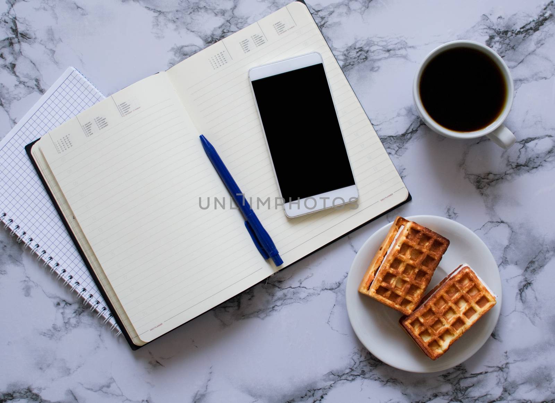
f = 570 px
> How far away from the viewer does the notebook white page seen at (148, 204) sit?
52.6 cm
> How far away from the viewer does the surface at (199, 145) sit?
53.2 cm
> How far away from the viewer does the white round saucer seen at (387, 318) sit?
54.1 cm
